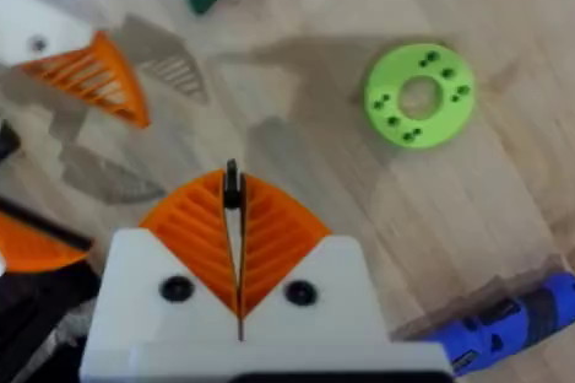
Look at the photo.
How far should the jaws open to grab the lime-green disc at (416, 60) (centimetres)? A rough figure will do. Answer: 9 centimetres
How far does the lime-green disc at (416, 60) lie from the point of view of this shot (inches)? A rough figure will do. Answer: 15 inches
